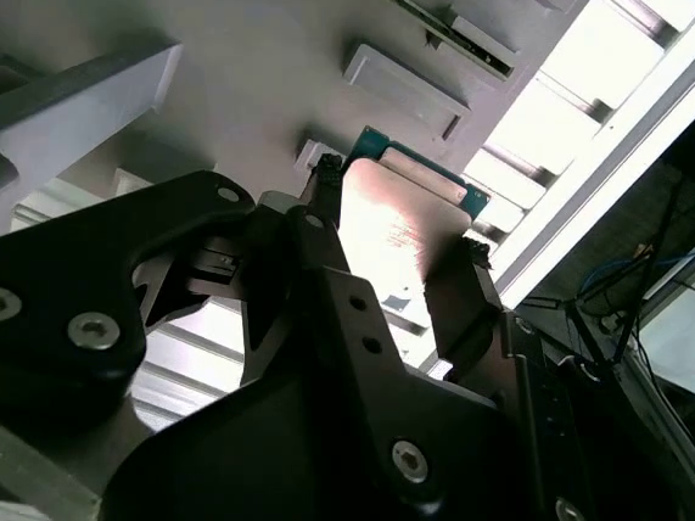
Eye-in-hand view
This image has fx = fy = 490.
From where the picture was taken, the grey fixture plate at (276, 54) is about 212 millimeters away.
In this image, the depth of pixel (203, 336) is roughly 313 millimeters.
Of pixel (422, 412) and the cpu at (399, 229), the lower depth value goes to pixel (422, 412).
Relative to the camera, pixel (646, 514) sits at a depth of 82 millimeters.
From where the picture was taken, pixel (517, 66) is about 190 millimeters away.
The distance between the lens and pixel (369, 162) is 136 millimeters.
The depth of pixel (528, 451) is 75 millimeters.
